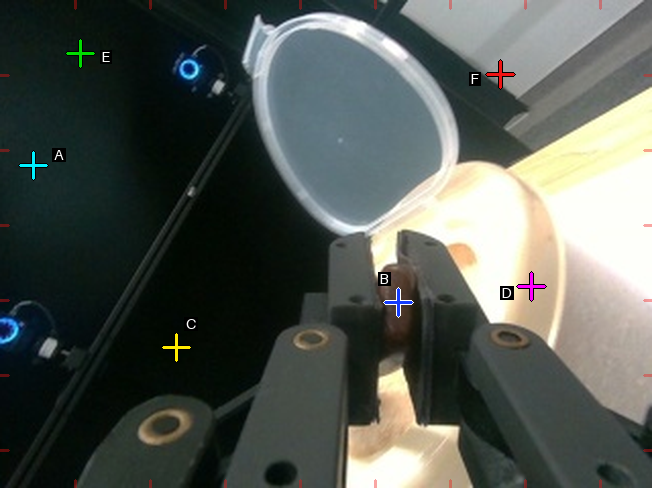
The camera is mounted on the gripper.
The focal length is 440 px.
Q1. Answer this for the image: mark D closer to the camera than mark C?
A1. yes

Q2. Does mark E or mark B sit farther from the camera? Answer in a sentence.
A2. Mark E is deeper.

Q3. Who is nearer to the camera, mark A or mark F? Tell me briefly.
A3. Mark A, it seems.

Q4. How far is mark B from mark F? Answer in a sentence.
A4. The distance is about 2.1 meters.

